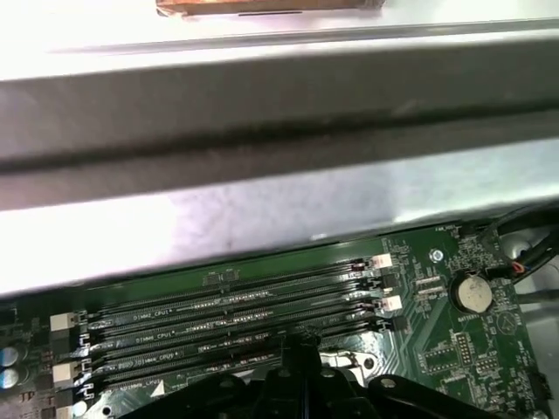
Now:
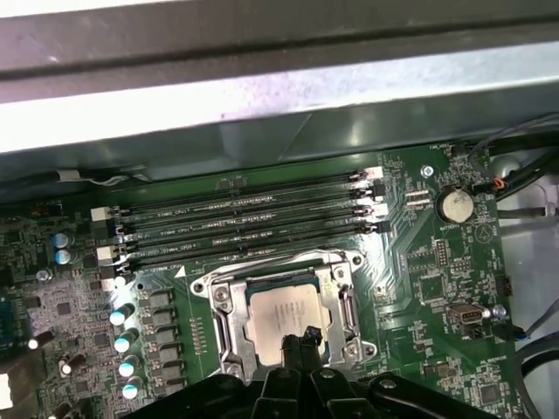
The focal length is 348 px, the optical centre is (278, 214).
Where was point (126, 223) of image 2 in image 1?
[94, 330]
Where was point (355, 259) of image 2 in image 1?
[366, 362]
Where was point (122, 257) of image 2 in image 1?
[86, 374]
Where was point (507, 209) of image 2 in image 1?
[523, 293]
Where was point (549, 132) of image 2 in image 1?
[552, 209]
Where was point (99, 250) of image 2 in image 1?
[56, 368]
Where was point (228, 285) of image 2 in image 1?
hidden
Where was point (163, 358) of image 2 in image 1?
out of view
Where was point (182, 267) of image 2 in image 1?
[160, 383]
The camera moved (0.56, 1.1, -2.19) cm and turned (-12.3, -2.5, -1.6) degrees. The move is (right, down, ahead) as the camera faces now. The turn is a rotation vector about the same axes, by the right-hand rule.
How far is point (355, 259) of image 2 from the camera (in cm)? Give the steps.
Same point in image 1: (366, 362)
Lens distortion: small
With the camera's turn undone = (366, 362) rotated by (12.3, 2.5, 1.6) degrees = (373, 284)
Shift in y = 284 - 259 = 25 px
Pixels from centre = 284 - 214 = 70 px
Depth = (focal length × move down - pixels from centre × move ahead) / shift = (348 × 1.1 - 70 × (-2.19)) / 25 = (382.8 - (-153.3)) / 25 = 536.1 / 25 = 21.4 cm
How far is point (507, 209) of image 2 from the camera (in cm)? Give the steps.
Same point in image 1: (523, 293)
Lens distortion: small
With the camera's turn undone = (523, 293) rotated by (12.3, 2.5, 1.6) degrees = (538, 225)
Shift in x = 538 - 507 = 31 px
Pixels from centre = 538 - 278 = 260 px
Depth = (focal length × move right - pixels from centre × move ahead) / shift = (348 × 0.56 - 260 × (-2.19)) / 31 = (194.88 - (-569.4)) / 31 = 764.28 / 31 = 24.7 cm
